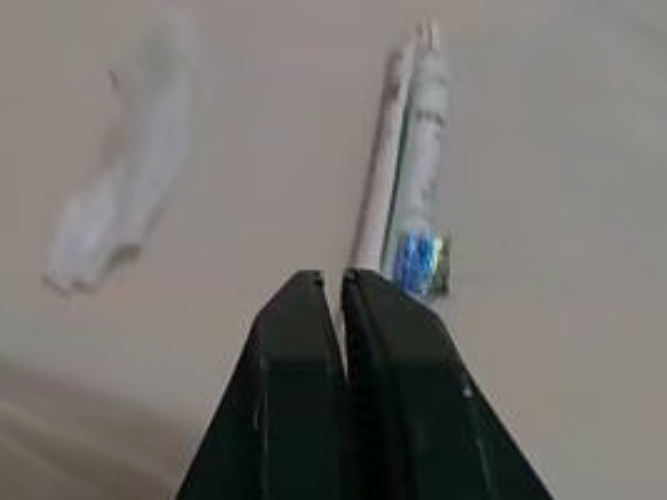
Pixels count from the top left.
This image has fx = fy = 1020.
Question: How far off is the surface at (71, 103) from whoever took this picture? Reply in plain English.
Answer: The depth of the surface at (71, 103) is 13.1 inches.

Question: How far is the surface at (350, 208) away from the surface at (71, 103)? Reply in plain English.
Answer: Going straight from the surface at (350, 208) to the surface at (71, 103) covers 4.0 inches.

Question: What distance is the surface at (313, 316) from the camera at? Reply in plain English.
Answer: The camera is separated from the surface at (313, 316) by 3.7 inches.

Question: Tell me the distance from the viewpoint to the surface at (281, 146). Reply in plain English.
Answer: The estimated depth of the surface at (281, 146) from the camera is 12.8 inches.

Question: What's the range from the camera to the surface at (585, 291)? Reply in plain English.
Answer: The surface at (585, 291) sits 12.0 inches from the camera.

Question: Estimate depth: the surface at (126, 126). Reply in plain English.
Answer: The z-distance from the camera to the surface at (126, 126) is 12.9 inches.

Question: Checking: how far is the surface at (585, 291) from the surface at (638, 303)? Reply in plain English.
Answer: In the real scene, the surface at (585, 291) and the surface at (638, 303) are separated by 0.6 inches, point to point.

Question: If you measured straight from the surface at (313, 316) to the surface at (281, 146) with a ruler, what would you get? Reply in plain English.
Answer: The Euclidean distance from the surface at (313, 316) to the surface at (281, 146) measures 9.3 inches.

